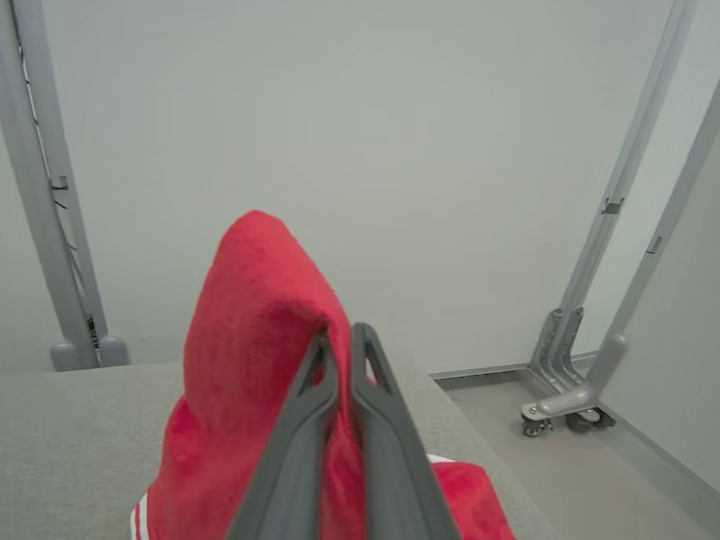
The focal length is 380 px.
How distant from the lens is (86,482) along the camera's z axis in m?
0.239

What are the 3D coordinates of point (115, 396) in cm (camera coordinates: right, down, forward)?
(-22.7, 11.8, 33.4)

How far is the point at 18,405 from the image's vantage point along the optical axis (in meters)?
0.310

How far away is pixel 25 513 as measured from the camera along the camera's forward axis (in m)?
0.213

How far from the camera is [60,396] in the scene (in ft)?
1.080

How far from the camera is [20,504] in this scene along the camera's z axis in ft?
0.713

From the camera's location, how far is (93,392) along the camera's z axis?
33.9cm

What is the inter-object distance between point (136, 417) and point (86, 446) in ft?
0.142

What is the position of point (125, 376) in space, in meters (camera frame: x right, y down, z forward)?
(-0.238, 0.107, 0.366)

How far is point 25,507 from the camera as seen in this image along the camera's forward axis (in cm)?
21.6

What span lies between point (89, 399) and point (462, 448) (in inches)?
13.24

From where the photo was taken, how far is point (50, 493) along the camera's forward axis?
228 mm

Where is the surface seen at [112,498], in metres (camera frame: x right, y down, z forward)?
(-0.165, 0.152, 0.231)

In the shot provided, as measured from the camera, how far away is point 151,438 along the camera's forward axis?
0.285 meters
